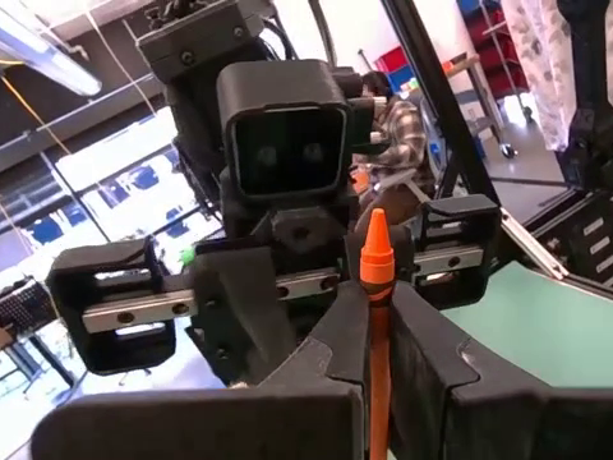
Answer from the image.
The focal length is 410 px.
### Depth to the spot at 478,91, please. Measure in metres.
The depth is 3.700 m.

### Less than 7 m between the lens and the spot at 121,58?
Yes

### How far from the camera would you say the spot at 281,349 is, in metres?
It's 0.182 m away.

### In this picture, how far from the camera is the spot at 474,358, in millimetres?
The camera is 65 mm from the spot at 474,358.

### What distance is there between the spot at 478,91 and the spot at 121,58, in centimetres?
Estimated: 317.1 cm.

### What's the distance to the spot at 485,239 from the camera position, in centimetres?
Approximately 20.3 cm.

